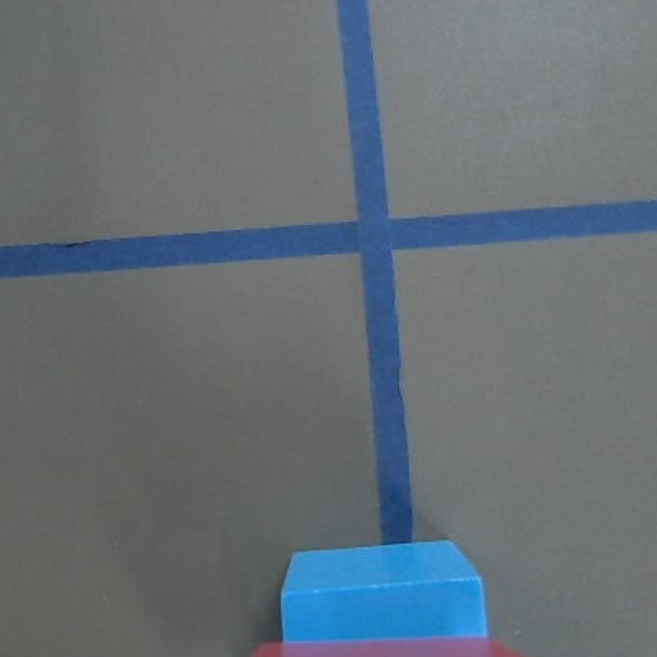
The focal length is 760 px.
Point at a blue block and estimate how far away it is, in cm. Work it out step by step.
Position in the image: (390, 592)
Edges: (281, 594), (481, 588)
Size in the image = sqrt((481 - 281)^2 + (594 - 588)^2) = 200 px
Actual size ≈ 4.6 cm
Depth = focal length * actual size / size in the image = 760 * 4.6 / 200 = 17.5 cm
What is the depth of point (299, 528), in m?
0.23
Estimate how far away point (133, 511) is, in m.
0.23
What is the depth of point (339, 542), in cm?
22.8
